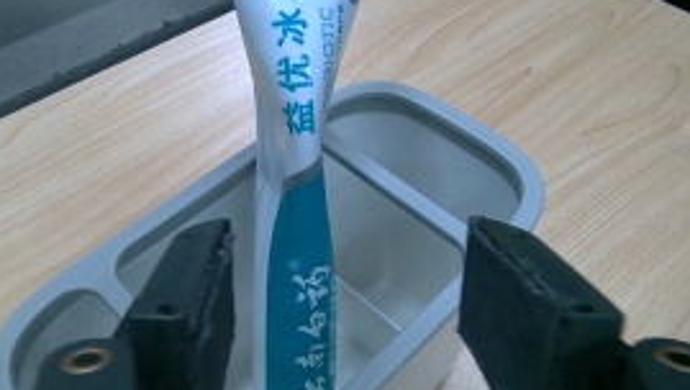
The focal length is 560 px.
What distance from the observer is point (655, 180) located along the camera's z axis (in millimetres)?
318

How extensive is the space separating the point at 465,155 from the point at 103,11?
146.6 centimetres

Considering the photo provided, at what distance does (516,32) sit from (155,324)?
38.3cm

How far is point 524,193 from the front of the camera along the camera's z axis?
6.36 inches

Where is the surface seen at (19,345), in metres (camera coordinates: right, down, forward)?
(-0.080, 0.037, 0.127)

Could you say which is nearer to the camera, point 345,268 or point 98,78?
point 345,268

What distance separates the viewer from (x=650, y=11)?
16.60 inches

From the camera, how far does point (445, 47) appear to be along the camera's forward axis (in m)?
0.388

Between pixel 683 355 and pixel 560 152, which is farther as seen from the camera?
pixel 560 152

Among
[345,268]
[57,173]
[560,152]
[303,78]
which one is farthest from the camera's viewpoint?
[560,152]

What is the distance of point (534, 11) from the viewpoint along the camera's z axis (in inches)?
16.46

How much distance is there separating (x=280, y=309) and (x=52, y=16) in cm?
151.4

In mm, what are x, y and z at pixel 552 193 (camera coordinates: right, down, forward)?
(110, 0, 309)

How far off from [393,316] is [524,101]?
0.197 metres

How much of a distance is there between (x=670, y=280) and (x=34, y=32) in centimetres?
148.0

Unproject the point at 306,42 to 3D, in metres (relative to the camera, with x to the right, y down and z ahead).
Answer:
(-0.008, -0.030, 0.112)

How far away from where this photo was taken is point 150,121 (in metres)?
0.334

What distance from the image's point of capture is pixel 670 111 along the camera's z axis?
1.161ft

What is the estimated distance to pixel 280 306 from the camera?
5.88 inches

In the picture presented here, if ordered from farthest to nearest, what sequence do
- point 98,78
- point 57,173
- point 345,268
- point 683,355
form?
point 98,78, point 57,173, point 345,268, point 683,355

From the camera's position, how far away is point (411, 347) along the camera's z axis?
11.2cm

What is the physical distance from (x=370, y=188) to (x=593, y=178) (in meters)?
0.193

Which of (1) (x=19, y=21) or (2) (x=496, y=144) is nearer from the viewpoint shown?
(2) (x=496, y=144)
